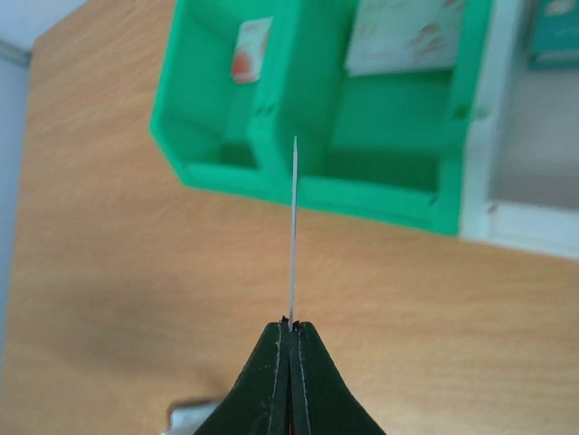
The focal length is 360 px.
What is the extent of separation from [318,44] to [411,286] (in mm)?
180

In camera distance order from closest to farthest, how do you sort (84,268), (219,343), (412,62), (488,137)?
(488,137) < (412,62) < (219,343) < (84,268)

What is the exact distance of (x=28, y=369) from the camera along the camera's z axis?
0.52 m

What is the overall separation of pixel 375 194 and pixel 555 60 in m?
0.13

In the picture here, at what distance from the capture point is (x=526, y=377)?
0.20 m

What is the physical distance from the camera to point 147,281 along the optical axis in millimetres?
395

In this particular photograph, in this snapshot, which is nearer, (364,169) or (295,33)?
(295,33)

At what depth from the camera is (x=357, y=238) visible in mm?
269

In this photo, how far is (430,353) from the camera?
23.3 centimetres

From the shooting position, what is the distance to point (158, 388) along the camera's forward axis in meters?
0.36

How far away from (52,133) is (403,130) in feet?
1.83

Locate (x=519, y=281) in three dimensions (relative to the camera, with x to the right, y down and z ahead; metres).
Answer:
(0.140, 0.040, 0.211)

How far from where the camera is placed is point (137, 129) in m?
0.44

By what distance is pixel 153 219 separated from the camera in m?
0.40

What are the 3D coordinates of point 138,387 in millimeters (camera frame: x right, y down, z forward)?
(-160, 186, 382)

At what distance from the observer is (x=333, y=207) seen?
0.24 meters

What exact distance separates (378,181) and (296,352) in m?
0.20

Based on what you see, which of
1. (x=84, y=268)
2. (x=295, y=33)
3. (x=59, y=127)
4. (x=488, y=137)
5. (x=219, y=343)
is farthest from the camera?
(x=59, y=127)

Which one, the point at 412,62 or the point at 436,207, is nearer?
the point at 436,207

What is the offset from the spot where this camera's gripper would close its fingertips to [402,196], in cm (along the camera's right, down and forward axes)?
(6.7, -4.5, 11.5)

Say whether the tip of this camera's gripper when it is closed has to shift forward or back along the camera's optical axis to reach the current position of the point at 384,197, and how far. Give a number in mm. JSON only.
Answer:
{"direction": "forward", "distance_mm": 123}

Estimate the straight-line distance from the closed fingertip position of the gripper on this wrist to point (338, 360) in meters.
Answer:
0.19

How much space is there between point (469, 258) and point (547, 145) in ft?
0.27

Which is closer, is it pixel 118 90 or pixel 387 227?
pixel 387 227

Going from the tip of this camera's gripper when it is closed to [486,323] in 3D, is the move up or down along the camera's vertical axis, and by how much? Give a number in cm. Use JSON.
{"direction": "down", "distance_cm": 3.3}

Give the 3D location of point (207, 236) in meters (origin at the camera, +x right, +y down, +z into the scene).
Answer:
(-0.079, 0.021, 0.353)

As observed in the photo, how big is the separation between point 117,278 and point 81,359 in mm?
121
